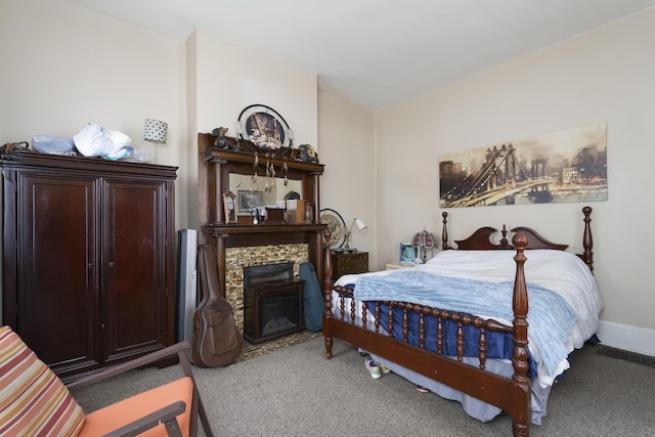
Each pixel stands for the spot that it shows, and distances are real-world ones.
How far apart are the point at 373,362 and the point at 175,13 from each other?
3.64 meters

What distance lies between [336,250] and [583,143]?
10.2 ft

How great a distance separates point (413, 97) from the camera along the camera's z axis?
4.70 m

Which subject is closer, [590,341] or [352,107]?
[590,341]

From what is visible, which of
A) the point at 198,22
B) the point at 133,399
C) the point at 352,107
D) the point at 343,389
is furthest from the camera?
the point at 352,107

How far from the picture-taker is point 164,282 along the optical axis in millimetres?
2711

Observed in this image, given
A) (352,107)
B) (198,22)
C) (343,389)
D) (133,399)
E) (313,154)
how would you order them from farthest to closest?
(352,107), (313,154), (198,22), (343,389), (133,399)

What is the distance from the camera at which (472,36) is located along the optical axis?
10.6ft

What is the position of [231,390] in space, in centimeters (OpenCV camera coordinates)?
(-70, 126, 227)

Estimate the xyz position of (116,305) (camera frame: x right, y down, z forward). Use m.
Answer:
(-1.70, 0.70, 2.48)

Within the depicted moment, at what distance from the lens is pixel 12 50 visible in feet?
8.29

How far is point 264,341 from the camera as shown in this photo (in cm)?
317

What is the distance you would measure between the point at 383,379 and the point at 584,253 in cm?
247

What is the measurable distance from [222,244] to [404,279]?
1.79 meters

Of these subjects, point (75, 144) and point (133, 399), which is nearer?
point (133, 399)

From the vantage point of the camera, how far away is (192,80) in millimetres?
3236

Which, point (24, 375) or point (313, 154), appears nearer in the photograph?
point (24, 375)

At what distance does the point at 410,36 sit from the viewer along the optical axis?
10.6 feet

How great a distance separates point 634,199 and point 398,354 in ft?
9.01

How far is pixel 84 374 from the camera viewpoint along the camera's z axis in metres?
2.32

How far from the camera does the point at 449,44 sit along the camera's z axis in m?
3.37

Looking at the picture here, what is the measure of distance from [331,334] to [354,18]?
2.99 meters

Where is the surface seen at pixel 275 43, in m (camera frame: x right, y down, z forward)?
(-0.58, -1.95, 3.43)
